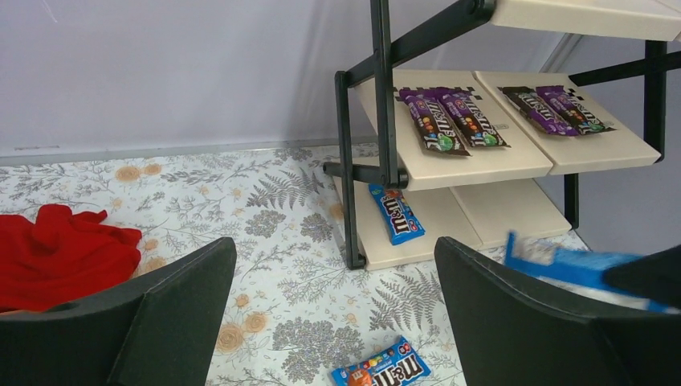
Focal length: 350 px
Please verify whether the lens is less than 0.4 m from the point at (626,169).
no
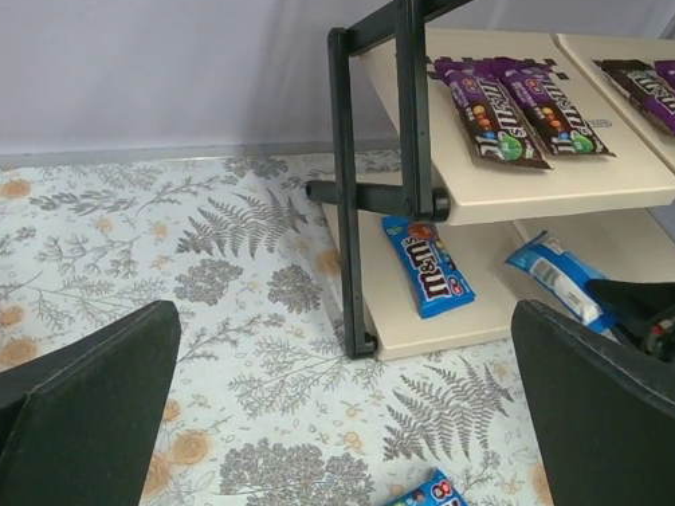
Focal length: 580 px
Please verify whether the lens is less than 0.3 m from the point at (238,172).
no
